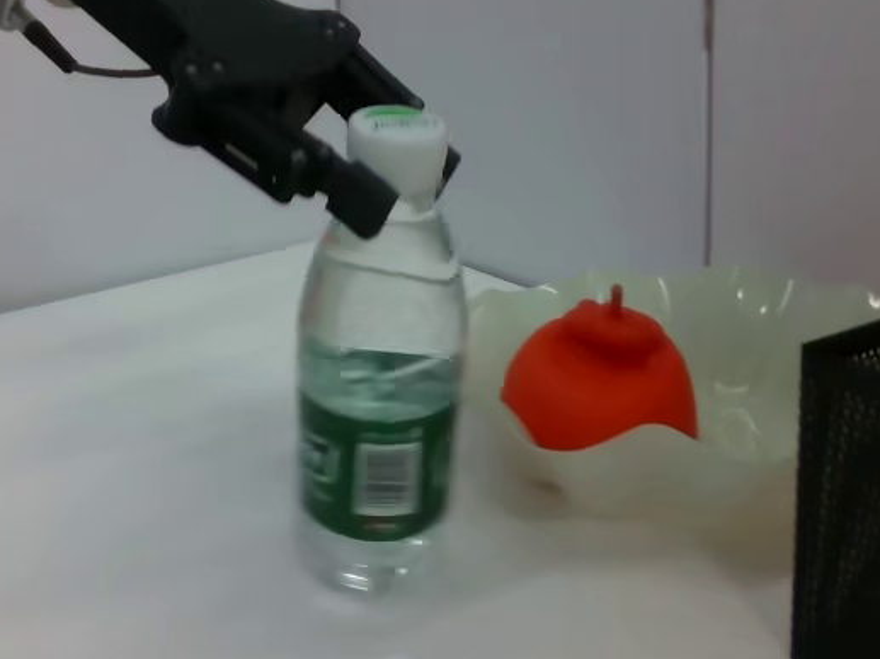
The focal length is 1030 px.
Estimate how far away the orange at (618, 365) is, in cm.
44.1
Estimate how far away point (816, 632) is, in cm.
32.0
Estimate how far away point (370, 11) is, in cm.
80.8
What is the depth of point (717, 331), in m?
0.524
